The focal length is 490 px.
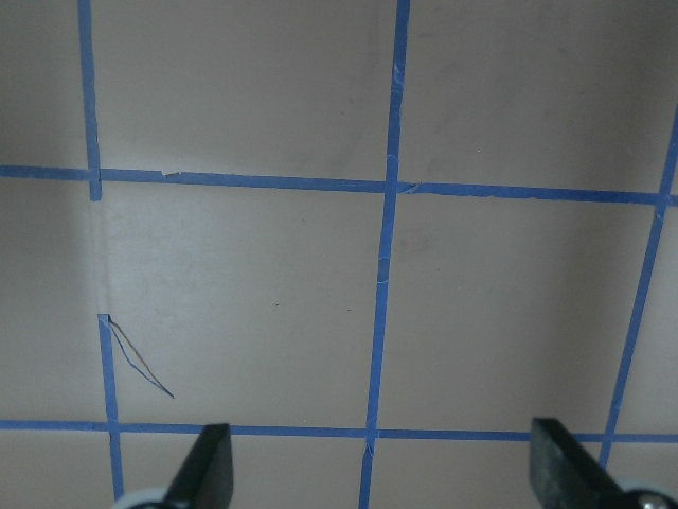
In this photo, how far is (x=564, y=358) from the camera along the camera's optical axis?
46.5cm

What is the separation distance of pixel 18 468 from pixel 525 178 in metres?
0.549

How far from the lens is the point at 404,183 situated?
0.415 meters

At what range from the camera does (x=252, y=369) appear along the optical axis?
45.7cm

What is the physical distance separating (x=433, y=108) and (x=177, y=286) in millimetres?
265

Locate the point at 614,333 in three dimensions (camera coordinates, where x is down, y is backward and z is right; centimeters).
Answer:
(7.4, -46.0, 25.6)

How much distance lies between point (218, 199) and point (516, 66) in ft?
0.869

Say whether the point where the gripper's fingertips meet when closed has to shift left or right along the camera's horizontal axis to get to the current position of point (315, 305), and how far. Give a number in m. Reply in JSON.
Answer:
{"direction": "left", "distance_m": 0.035}

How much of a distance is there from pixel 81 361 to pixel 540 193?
43.6 cm

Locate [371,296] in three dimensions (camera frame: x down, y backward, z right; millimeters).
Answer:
(37, -441, 27)

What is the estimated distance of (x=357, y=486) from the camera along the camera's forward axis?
496 mm

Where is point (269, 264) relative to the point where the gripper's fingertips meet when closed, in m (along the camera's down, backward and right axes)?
(-0.049, -0.270, -0.074)

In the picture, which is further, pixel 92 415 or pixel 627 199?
pixel 92 415

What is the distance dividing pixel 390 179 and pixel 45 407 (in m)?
0.384

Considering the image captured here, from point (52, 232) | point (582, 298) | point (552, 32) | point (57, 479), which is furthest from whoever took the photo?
point (57, 479)

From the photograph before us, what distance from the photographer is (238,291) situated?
43.6 cm

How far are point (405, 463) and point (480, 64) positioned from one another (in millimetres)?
376

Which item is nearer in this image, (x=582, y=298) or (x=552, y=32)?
(x=552, y=32)

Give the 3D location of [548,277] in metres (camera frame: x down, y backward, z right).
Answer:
(0.020, -0.442, 0.186)

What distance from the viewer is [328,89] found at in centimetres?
39.3

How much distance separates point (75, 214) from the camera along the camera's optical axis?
1.356 ft

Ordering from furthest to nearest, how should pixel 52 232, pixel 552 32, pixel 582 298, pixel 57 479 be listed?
pixel 57 479 → pixel 582 298 → pixel 52 232 → pixel 552 32

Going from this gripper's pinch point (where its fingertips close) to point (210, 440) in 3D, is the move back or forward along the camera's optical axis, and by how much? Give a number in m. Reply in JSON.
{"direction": "back", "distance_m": 0.027}

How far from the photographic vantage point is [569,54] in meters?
0.392

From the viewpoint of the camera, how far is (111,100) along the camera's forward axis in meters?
0.389

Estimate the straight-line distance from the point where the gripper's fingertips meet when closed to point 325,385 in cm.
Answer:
31.2
